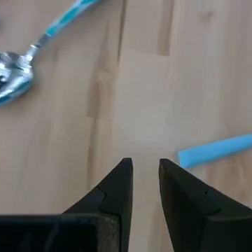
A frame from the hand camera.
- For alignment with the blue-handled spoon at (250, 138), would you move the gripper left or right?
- right
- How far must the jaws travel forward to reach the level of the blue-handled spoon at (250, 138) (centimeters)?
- 8.4 centimetres
